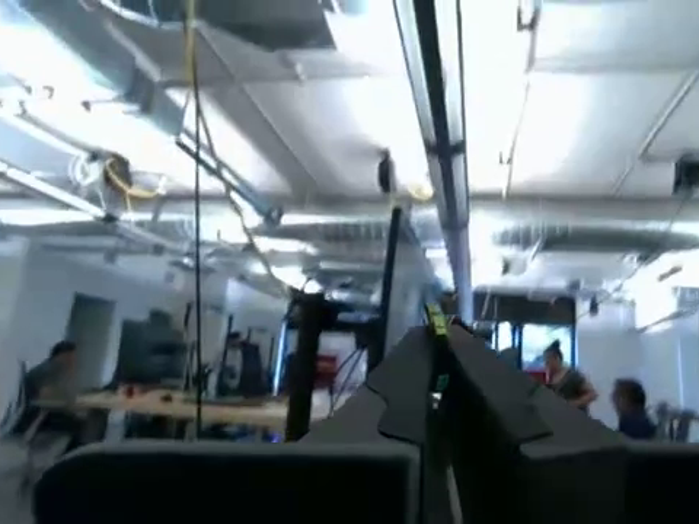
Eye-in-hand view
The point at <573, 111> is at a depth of 9.7 feet.
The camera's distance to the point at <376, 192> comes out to 14.0 feet.
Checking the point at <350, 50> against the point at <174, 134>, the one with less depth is the point at <350, 50>.
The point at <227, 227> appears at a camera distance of 15.6 feet.
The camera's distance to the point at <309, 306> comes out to 3.3 feet.
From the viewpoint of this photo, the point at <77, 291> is 16.3 feet away.
